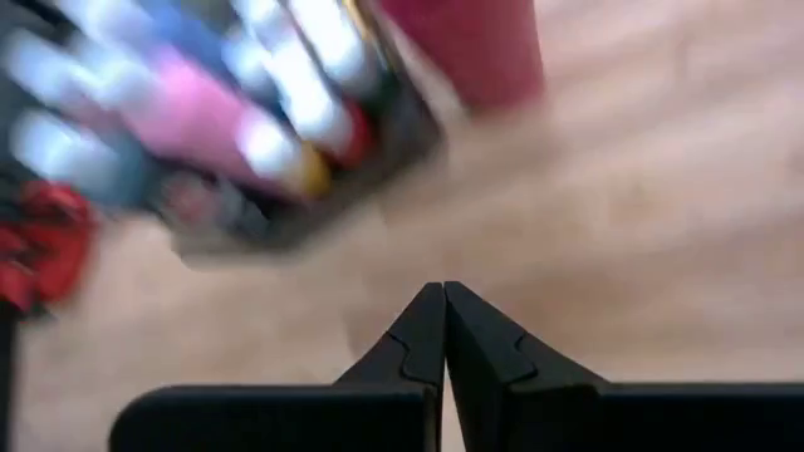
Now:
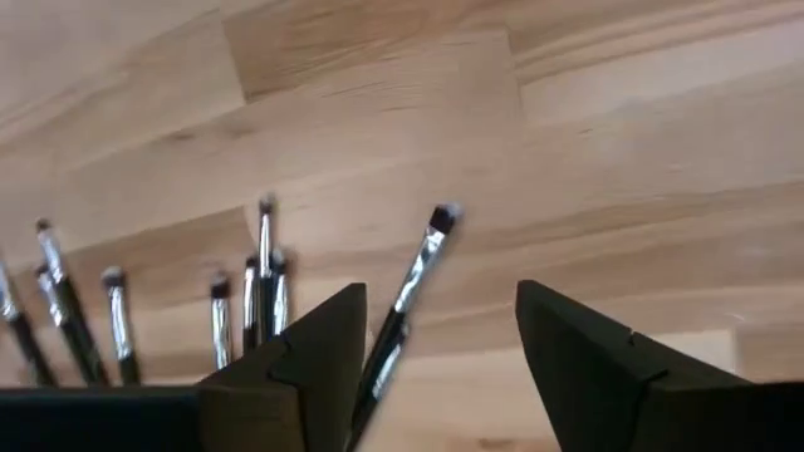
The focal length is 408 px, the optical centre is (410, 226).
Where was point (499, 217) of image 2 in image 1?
out of view
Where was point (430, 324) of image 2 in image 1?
out of view
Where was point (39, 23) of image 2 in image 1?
[240, 295]
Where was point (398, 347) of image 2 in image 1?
out of view
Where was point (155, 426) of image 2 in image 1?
on the gripper
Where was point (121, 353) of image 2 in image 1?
out of view
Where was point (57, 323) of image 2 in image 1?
out of view
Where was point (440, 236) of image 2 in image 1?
out of view
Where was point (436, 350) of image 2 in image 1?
out of view
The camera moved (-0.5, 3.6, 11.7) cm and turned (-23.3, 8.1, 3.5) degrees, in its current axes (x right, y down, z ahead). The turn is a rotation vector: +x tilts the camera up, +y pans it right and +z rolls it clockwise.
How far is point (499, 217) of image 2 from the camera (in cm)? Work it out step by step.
In image 1: out of view, so can't triangulate
Depth by eye ~ 16.1 cm
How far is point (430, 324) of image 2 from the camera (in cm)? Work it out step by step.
In image 1: out of view, so can't triangulate
Depth by eye ~ 18.1 cm
